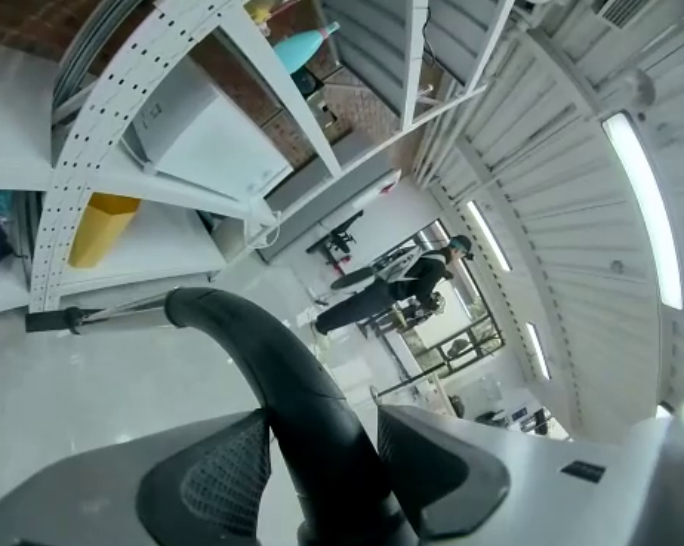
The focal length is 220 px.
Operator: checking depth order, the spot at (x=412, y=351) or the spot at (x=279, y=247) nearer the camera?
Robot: the spot at (x=279, y=247)
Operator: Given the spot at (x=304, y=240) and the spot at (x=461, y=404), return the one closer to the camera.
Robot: the spot at (x=304, y=240)
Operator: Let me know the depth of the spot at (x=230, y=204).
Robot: about 0.78 m
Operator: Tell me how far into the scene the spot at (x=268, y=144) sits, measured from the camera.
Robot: about 0.66 m
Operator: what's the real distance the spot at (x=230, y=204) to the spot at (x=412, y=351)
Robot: about 5.36 m
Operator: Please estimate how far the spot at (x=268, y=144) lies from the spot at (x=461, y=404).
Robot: about 4.43 m
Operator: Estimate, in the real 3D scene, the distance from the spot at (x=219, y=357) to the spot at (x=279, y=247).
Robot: about 1.26 m
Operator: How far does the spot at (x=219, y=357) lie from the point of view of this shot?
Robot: about 1.02 m
